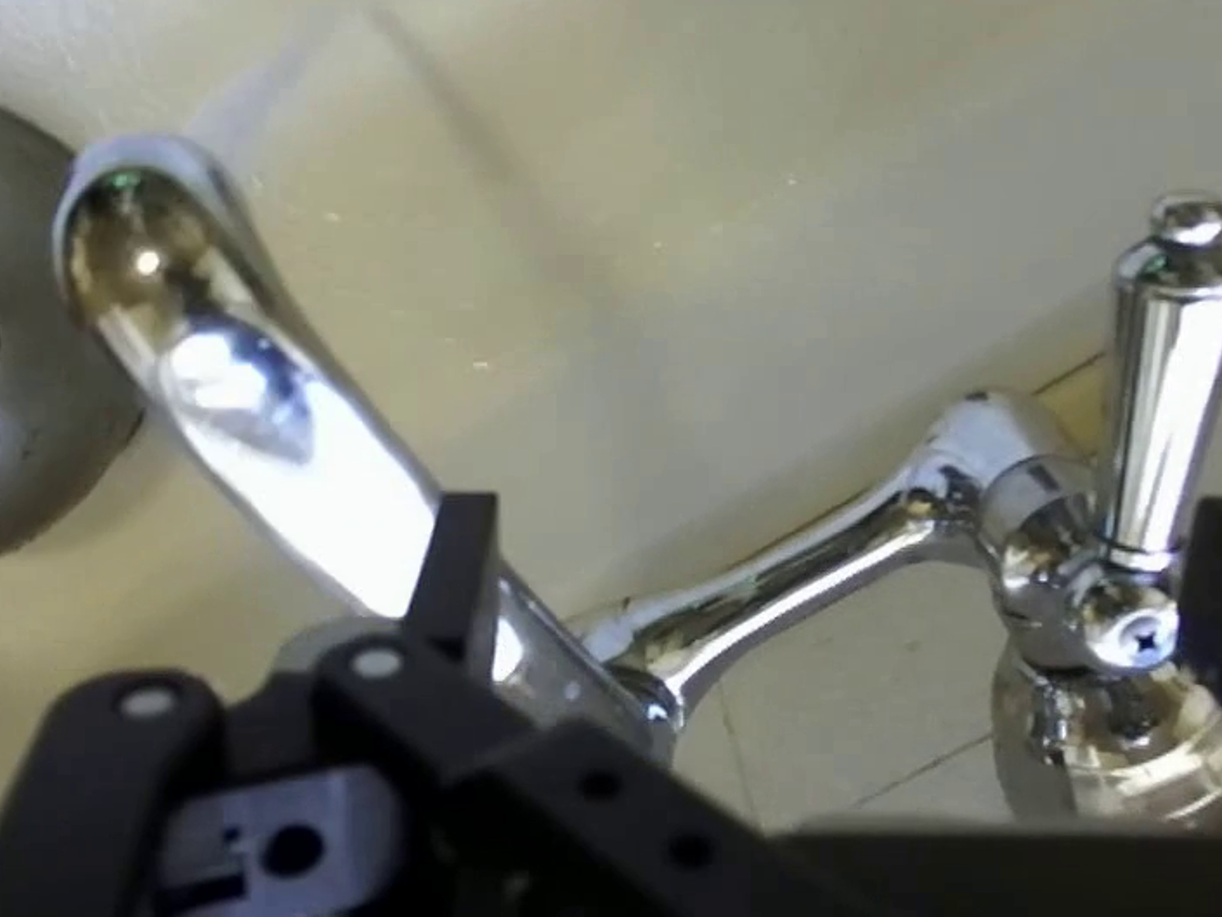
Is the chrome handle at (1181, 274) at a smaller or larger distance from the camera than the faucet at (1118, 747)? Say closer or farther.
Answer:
closer
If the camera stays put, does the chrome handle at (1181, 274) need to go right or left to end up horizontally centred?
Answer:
left
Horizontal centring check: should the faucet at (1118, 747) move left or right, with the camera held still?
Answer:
left
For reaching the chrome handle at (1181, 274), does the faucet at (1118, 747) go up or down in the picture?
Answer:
up
